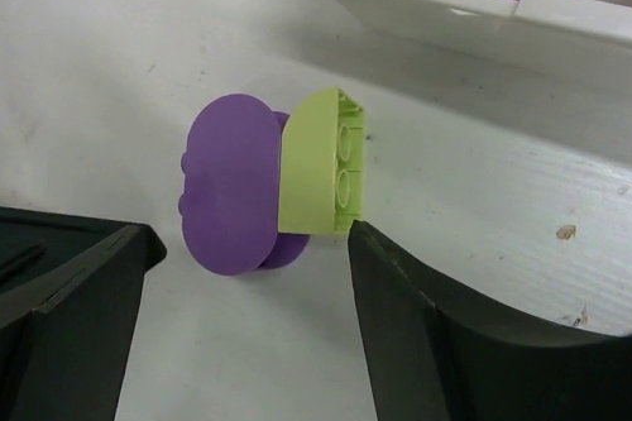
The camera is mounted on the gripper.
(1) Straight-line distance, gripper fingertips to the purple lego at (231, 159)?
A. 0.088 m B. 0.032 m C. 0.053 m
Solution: B
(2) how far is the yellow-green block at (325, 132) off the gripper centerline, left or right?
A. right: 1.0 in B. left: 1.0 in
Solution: A
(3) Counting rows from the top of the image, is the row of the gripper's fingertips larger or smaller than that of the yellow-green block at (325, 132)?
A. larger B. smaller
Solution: A
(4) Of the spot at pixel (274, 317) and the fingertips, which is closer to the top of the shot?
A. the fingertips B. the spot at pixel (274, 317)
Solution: A
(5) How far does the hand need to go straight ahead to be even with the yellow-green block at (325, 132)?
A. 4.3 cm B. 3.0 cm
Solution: B
